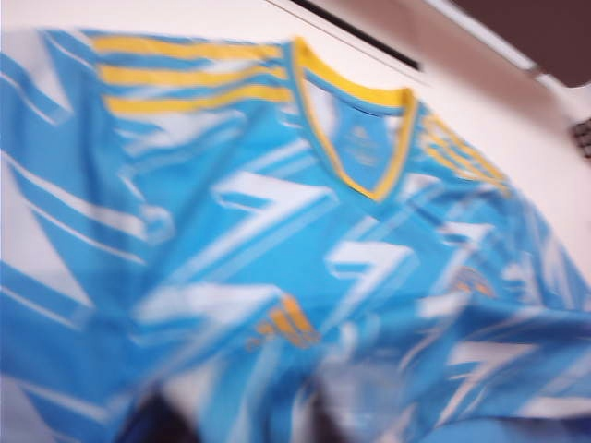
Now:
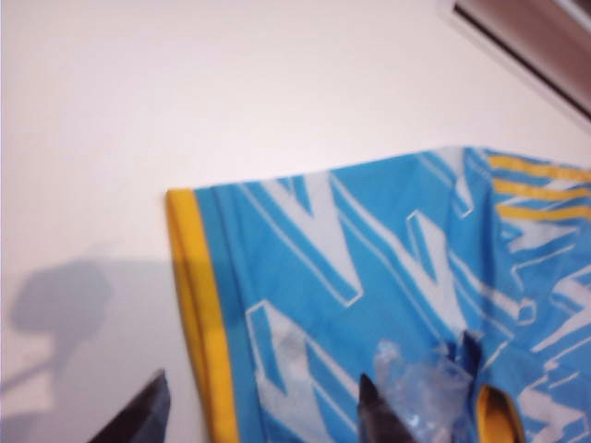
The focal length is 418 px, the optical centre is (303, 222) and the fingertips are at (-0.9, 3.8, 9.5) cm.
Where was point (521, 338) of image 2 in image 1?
[156, 262]
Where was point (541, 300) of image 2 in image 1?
[180, 206]
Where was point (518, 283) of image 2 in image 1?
[133, 193]
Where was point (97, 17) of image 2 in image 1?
out of view
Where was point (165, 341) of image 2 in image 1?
out of view
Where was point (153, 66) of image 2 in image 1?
out of view
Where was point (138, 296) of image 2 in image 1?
out of view
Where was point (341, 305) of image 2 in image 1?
out of view
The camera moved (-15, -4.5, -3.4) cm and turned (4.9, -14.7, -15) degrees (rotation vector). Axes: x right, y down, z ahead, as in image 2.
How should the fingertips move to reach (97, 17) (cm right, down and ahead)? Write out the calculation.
In image 1: out of view, so can't triangulate
Depth by eye ≈ 20.0 cm
Right of the camera = (x - centre x) × depth / focal length = (97 - 303) × 20.0 / 418 = -9.9 cm
Down from the camera = (y - centre y) × depth / focal length = (17 - 222) × 20.0 / 418 = -9.8 cm
Offset = (right, down, depth) - fingertips = (-9.9, -9.8, 20.0) - (-0.9, 3.8, 9.5) = (-9.0, -13.6, 10.5) cm
Is that point where the fingertips would close? no
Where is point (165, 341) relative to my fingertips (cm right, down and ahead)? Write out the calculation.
In image 1: out of view, so can't triangulate
Depth by eye ≈ 17.4 cm
Right of the camera = (x - centre x) × depth / focal length = (165 - 303) × 17.4 / 418 = -5.7 cm
Down from the camera = (y - centre y) × depth / focal length = (341 - 222) × 17.4 / 418 = 5.0 cm
Offset = (right, down, depth) - fingertips = (-5.7, 5.0, 17.4) - (-0.9, 3.8, 9.5) = (-4.8, 1.2, 7.9) cm
Is that point where the fingertips would close? no
